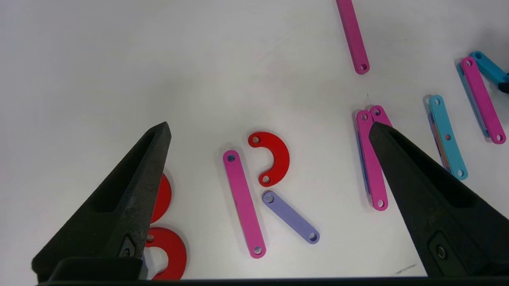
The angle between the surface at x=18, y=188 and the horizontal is 0 degrees.
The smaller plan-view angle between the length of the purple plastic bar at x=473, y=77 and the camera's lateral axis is 72 degrees.
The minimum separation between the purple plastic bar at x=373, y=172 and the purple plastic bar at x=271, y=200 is 3 inches.
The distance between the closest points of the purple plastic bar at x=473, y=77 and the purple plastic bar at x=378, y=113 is 5 inches.
